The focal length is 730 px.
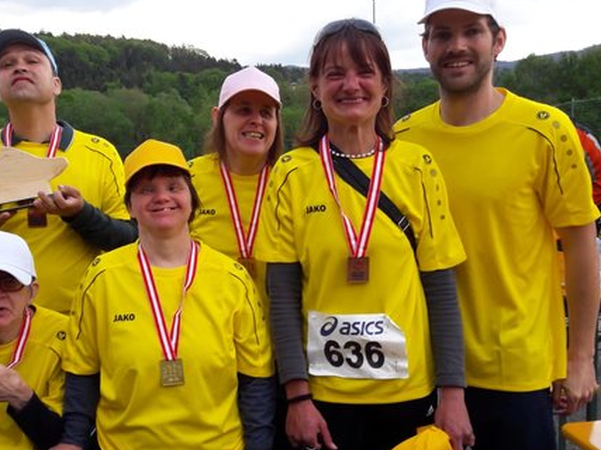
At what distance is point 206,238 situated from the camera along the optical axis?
2.55 m

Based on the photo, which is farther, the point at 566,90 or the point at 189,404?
the point at 566,90

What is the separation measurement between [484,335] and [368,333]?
0.40 m

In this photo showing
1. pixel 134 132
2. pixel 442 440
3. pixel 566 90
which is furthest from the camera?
pixel 566 90

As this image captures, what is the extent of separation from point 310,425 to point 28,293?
0.95 m

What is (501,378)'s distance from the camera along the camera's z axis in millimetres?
2074

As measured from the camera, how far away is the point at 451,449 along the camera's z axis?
187 centimetres

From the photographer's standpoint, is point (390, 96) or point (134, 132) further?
point (134, 132)

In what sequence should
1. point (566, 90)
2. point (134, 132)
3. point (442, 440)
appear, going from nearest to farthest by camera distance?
1. point (442, 440)
2. point (134, 132)
3. point (566, 90)

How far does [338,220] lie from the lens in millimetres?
1916

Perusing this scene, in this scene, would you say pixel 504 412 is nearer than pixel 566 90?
Yes

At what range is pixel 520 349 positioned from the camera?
81.3 inches

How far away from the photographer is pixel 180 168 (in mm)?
2046

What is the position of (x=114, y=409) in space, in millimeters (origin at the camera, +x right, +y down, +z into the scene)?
(-505, 503, 1941)

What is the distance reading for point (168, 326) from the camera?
1.91 m

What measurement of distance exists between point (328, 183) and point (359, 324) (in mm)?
378

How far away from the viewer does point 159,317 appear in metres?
1.91

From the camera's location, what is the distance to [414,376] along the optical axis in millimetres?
1918

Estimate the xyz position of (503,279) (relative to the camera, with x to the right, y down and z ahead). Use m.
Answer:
(0.56, 0.15, 2.06)

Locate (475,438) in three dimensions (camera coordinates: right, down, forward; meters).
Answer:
(0.49, 0.61, 2.10)

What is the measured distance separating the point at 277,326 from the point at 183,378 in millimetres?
288

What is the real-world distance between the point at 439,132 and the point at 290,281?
24.4 inches

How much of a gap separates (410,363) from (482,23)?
954mm
